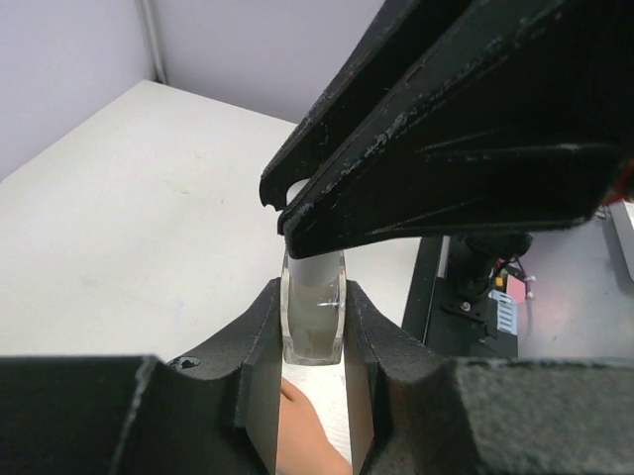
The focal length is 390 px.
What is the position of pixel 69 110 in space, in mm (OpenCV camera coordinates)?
(-478, -256, 737)

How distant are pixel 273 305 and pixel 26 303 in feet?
1.807

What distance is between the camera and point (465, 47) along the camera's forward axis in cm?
7.3

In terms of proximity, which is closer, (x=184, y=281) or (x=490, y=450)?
(x=490, y=450)

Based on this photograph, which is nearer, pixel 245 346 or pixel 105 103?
pixel 245 346

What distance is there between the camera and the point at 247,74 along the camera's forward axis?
0.866 meters

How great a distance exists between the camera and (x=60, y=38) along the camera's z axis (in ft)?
2.206

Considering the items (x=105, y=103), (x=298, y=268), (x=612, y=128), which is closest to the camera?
(x=612, y=128)

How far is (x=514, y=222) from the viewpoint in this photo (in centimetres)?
10.0

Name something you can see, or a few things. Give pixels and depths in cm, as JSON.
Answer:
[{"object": "small translucent bottle", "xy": [313, 317], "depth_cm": 12.3}]

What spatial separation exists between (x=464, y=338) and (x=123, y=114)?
778 millimetres

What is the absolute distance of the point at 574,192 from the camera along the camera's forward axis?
95mm

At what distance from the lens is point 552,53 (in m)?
0.072

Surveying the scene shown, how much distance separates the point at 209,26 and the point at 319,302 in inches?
34.34

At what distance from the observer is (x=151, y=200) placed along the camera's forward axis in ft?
2.158

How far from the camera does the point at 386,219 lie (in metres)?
0.098

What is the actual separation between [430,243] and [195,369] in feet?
2.090

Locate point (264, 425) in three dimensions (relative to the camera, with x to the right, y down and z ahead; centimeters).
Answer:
(-1.2, 3.9, 8.3)
